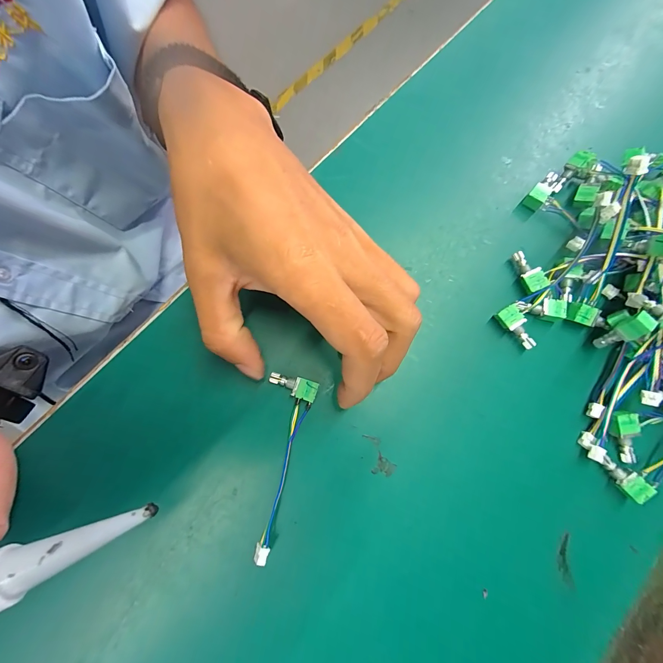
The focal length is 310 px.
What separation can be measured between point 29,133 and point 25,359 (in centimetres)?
13.7

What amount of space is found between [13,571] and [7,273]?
20.1 cm

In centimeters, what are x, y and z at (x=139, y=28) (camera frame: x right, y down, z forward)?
(-11.4, -18.1, 18.6)

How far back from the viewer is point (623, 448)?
180 mm

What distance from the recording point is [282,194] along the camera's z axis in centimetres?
13.5

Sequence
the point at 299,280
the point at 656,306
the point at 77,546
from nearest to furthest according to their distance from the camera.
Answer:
the point at 77,546 < the point at 299,280 < the point at 656,306

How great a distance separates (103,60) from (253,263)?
156mm

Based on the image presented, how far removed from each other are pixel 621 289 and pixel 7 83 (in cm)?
37.6

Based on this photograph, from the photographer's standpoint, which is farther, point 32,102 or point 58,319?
point 58,319

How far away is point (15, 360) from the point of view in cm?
19.7

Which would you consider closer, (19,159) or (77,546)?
(77,546)

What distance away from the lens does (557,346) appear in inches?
7.80

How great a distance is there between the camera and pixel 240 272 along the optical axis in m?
0.141

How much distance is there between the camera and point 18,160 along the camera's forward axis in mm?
189

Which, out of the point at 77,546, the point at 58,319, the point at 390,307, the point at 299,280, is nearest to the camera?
the point at 77,546

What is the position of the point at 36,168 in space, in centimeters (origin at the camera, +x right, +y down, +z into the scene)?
(-18.9, -10.4, 20.0)

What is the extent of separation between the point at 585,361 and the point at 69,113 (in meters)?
0.349

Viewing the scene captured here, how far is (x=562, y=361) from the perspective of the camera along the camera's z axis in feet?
0.644

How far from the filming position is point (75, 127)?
19.7 centimetres

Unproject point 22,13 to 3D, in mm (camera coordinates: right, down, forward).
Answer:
(-155, -159, 157)

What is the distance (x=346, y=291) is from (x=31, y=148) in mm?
220

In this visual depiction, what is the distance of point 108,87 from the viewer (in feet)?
0.573

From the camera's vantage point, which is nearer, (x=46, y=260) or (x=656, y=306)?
(x=656, y=306)
